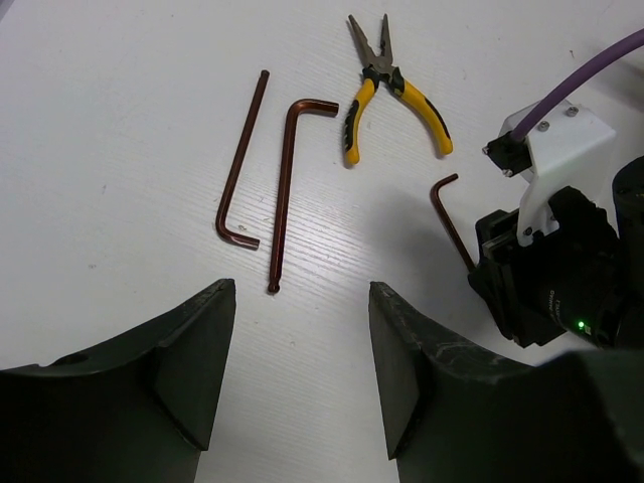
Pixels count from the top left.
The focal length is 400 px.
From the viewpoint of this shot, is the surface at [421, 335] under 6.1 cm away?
No

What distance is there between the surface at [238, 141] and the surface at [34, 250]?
About 18.3 cm

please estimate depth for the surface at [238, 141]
About 34.5 cm

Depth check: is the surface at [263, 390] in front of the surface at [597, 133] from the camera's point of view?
No

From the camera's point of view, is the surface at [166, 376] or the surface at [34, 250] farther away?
The surface at [34, 250]

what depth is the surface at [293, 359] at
About 32.3 cm

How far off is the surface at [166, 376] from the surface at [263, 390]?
About 24.9 cm

